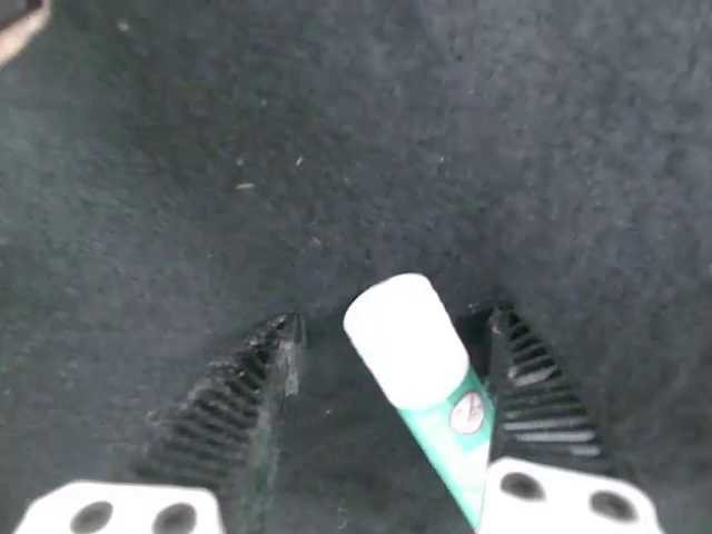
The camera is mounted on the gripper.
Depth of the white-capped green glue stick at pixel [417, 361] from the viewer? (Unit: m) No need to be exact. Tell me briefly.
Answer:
I'd say 0.12 meters.
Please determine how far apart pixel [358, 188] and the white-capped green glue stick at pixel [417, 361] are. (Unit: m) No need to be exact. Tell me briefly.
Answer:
They're about 0.04 meters apart.
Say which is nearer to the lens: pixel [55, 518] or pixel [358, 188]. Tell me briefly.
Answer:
I'd say pixel [55, 518].
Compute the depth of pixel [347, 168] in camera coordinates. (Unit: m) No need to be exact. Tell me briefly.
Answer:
Estimated at 0.11 meters.
